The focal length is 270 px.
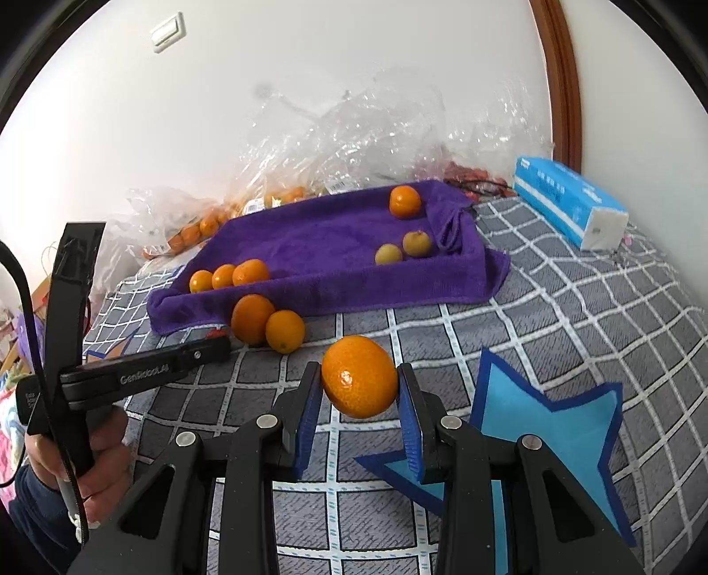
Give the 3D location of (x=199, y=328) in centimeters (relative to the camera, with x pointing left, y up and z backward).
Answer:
(16.6, -2.8, -24.9)

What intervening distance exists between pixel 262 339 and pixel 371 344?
12.7 cm

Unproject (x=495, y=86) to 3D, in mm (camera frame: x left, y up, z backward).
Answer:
(-270, 426, -362)

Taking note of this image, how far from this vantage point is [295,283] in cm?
21.5

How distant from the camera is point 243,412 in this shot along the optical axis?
0.543 ft

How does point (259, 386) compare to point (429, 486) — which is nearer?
point (429, 486)

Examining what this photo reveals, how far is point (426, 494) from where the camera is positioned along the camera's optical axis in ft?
0.341

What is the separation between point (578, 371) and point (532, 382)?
35 millimetres

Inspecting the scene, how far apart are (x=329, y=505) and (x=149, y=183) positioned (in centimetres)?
74.1

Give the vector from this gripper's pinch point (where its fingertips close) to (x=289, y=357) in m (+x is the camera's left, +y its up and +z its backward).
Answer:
(0.054, -0.007, -0.071)

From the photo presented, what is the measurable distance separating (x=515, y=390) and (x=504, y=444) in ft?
0.286

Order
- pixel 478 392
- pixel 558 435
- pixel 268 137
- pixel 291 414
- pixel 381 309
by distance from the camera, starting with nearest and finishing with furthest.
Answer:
pixel 291 414 → pixel 558 435 → pixel 478 392 → pixel 381 309 → pixel 268 137

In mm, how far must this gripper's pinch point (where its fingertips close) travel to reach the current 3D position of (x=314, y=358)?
73

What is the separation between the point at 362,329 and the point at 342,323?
0.019m

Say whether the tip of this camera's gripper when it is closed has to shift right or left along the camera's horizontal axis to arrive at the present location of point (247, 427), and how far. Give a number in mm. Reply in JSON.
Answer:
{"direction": "left", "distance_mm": 35}

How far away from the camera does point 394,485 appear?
4.38 inches

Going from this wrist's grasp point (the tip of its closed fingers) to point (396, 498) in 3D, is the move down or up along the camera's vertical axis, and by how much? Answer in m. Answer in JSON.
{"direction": "down", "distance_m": 0.059}

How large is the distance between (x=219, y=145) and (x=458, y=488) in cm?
62.9

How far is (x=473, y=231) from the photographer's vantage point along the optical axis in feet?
0.726

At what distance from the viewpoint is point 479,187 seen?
1.153ft

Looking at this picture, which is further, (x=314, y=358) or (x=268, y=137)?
(x=268, y=137)

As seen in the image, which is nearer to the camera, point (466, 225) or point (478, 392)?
point (478, 392)

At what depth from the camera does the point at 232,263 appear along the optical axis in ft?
1.113

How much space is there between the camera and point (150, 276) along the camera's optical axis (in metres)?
0.385

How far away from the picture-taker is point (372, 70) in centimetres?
36.7

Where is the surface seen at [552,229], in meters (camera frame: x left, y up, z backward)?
(-0.214, 0.080, -0.240)

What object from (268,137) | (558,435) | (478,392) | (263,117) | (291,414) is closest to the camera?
(291,414)
